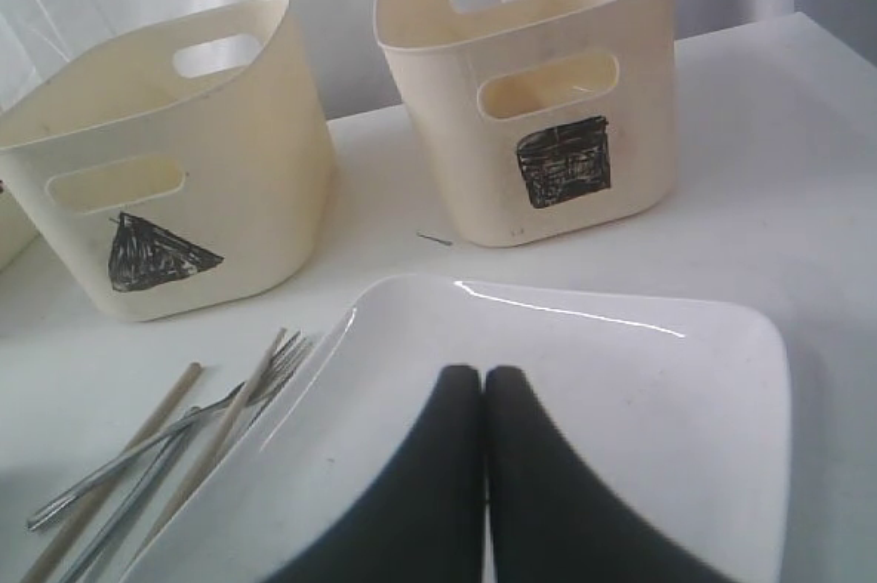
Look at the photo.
Seen from the wrist camera, the white plate @ (x=667, y=391) is offset from the fingertips by 8 cm right.
Seen from the wrist camera, the chopstick @ (x=91, y=503) is offset from the fingertips by 17 cm left.
As shown by the wrist cam, the gripper reaches the chopstick @ (x=91, y=503) in aim by moving down.
Depth-wise, along the approach, the chopstick @ (x=91, y=503) lies in front of the fingers by 17 cm.
The range from the camera to the white plate @ (x=667, y=391) is 30 cm.
